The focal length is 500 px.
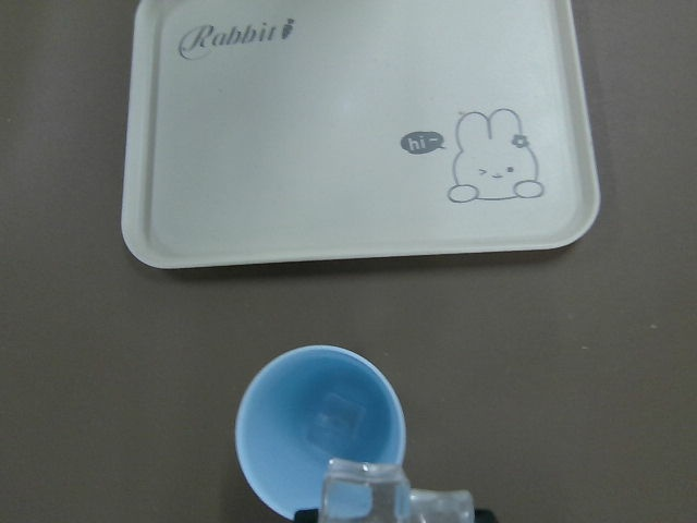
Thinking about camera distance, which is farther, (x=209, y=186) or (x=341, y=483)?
(x=209, y=186)

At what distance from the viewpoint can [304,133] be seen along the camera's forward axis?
13.68 inches

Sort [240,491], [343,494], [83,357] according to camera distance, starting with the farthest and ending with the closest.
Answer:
[83,357] → [240,491] → [343,494]

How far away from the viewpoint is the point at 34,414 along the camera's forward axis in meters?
0.327

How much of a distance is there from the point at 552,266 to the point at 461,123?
0.111 metres

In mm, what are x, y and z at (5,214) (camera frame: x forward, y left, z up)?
(361, 247, 33)

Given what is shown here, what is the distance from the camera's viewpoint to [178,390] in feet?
1.050

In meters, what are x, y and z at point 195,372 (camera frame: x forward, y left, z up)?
(0.322, 0.099, -0.072)

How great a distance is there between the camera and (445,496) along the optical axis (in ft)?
0.501

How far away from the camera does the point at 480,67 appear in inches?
13.52

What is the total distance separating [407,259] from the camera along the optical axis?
32.2cm

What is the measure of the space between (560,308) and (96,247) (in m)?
0.308

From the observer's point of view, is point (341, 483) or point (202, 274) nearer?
point (341, 483)

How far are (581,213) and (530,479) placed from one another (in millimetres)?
162

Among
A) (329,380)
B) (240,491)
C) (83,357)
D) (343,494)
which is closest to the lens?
(343,494)

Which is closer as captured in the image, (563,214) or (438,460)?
(438,460)

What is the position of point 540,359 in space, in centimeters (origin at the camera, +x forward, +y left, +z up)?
(30.0, -11.4, -5.9)

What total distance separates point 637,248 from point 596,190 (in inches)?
1.71

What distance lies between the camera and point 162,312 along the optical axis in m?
0.332

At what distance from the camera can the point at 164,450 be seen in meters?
0.313

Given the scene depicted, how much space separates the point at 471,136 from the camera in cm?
33.3

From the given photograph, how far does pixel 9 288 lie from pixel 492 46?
37.3 centimetres

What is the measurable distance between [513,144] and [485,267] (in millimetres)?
85
